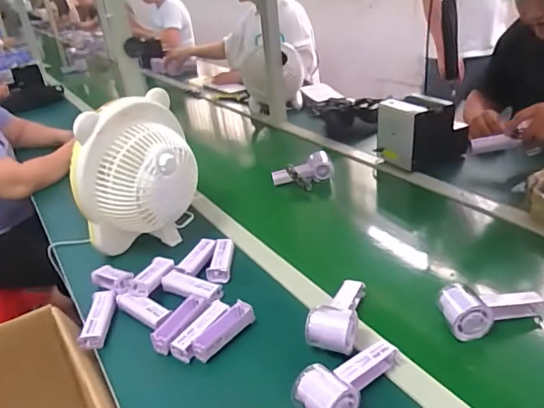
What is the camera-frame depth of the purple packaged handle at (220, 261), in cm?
82.7
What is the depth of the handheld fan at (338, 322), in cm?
68.0
